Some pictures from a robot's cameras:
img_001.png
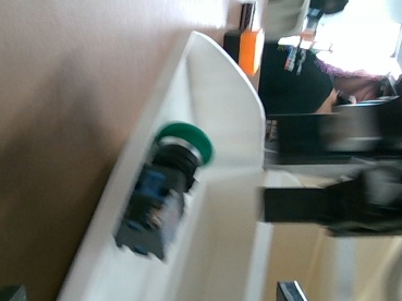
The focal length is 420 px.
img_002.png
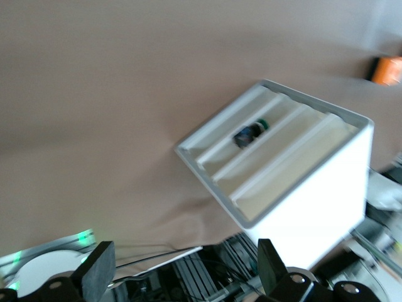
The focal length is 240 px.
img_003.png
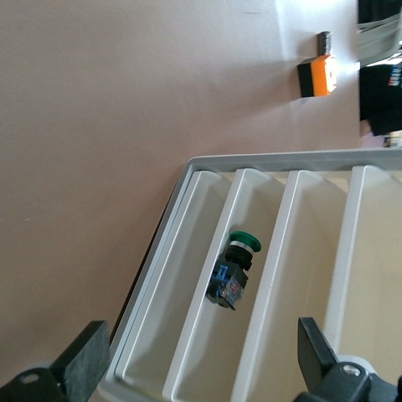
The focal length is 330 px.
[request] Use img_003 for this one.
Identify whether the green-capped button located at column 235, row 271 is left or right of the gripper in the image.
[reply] It's right for the green-capped button located at column 235, row 271.
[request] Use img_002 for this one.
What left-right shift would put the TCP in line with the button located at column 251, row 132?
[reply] Probably 11.5cm to the right.
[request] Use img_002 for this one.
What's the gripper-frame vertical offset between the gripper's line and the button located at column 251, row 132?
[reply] Around 7.6cm up, I think.
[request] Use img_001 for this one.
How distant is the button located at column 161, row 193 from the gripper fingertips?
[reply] roughly 10.1cm
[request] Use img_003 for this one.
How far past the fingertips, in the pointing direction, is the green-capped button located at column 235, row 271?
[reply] About 16.5cm.
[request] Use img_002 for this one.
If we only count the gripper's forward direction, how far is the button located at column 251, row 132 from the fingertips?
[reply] The button located at column 251, row 132: 37.0cm.
